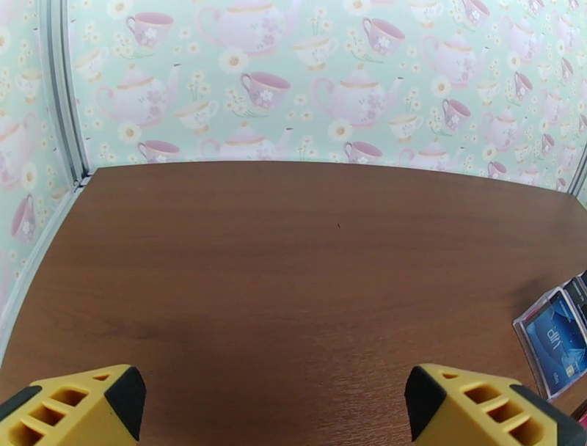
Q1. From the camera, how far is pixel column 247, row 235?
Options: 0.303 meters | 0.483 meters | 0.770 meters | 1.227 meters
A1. 0.303 meters

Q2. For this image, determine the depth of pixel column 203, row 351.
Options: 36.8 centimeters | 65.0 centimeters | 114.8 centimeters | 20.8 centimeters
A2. 20.8 centimeters

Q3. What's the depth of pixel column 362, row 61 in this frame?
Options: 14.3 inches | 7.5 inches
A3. 14.3 inches

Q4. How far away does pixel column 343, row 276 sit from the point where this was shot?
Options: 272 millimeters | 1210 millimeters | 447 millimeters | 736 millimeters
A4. 272 millimeters

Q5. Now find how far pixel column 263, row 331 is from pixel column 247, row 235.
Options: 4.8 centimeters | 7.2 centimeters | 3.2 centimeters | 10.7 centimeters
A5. 10.7 centimeters

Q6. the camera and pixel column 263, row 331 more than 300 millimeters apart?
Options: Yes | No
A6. No

